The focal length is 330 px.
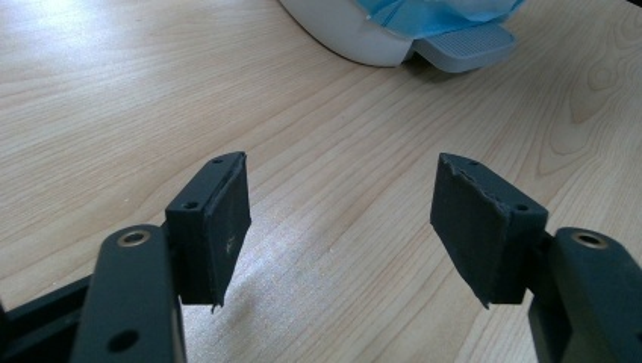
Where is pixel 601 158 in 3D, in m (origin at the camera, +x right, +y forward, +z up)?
(0.184, 0.214, 0.016)

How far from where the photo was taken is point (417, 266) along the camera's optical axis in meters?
0.150

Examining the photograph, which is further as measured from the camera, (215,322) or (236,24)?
(236,24)

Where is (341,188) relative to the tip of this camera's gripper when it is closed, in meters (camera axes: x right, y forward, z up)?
(0.001, 0.056, -0.001)

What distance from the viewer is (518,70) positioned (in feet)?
0.846

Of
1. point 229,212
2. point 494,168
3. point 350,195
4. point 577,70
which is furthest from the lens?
point 577,70

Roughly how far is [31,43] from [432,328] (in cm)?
26.4

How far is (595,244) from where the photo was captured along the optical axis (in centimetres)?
6.8

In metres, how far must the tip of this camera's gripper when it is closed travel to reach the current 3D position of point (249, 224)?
0.038

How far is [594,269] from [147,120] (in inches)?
7.37

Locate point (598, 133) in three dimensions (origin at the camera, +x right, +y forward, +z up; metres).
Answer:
(0.195, 0.228, 0.034)

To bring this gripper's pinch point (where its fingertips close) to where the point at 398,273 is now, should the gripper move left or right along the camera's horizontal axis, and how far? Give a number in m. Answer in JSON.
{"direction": "right", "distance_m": 0.025}

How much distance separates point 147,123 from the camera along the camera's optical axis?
171mm

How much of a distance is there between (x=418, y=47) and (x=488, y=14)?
0.052 metres

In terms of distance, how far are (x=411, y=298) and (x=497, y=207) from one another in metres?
0.079

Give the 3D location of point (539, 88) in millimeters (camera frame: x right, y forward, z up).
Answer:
(167, 248, 71)

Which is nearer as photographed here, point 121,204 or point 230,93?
point 121,204

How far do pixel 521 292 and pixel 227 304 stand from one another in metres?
0.101

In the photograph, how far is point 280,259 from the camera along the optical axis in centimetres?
14.2

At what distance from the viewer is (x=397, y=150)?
0.619 feet

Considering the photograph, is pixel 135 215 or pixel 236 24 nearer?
pixel 135 215

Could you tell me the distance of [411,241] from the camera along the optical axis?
0.516 ft

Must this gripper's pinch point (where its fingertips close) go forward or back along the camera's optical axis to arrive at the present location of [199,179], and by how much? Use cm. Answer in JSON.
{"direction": "back", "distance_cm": 2.3}

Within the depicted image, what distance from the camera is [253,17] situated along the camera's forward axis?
0.241 m

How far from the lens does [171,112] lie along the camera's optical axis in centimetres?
17.8

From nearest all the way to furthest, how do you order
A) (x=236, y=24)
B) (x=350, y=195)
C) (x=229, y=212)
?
(x=229, y=212), (x=350, y=195), (x=236, y=24)

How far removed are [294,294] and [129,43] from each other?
185mm
